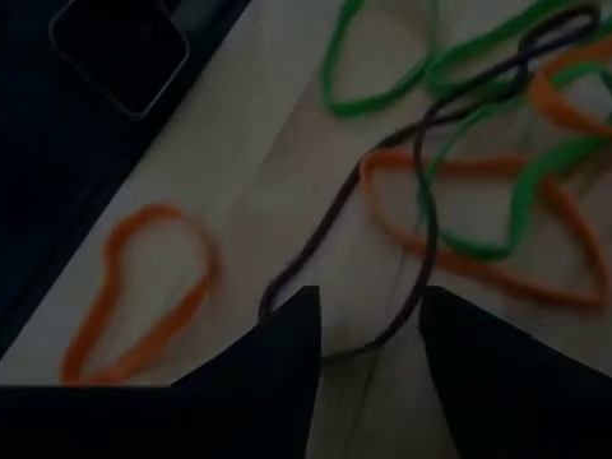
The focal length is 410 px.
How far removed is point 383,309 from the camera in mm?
112

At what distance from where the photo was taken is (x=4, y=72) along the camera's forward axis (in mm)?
150

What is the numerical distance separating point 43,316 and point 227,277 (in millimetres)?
72

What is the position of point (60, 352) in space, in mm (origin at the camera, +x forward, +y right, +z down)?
(142, -81, 41)

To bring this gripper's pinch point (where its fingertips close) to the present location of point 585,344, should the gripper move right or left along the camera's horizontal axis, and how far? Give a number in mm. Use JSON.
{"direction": "right", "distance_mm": 46}

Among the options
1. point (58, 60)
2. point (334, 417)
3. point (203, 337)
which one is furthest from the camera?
point (58, 60)

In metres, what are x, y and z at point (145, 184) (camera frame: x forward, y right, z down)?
(0.166, -0.062, -0.018)

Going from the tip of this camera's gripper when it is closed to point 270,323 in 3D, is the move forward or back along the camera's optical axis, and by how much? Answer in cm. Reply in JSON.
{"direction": "back", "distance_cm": 2.7}

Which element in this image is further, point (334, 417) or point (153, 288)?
point (153, 288)

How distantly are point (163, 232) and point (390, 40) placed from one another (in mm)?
112

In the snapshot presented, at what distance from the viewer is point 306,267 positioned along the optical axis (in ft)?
0.412

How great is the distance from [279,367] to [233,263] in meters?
0.075

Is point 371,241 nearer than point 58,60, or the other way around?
point 371,241

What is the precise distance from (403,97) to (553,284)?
0.079 metres

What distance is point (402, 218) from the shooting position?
0.122 m

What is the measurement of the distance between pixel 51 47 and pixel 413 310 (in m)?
0.145

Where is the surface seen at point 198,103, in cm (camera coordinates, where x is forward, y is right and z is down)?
(17.8, -4.5, -5.3)

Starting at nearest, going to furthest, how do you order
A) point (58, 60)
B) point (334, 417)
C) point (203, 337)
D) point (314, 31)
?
point (334, 417) → point (203, 337) → point (58, 60) → point (314, 31)

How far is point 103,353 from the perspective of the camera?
0.446 feet

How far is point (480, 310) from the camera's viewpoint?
0.086 meters

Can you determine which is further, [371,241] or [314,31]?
[314,31]

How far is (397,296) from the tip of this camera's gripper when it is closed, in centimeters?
0.7

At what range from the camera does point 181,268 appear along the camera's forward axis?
0.141 metres

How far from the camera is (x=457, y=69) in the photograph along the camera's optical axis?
140 mm

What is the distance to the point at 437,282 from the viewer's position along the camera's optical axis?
0.109 meters

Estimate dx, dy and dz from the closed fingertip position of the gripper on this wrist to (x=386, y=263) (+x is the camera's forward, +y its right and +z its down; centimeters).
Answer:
(0.9, 0.4, -0.9)

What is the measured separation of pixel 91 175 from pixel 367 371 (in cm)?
13.4
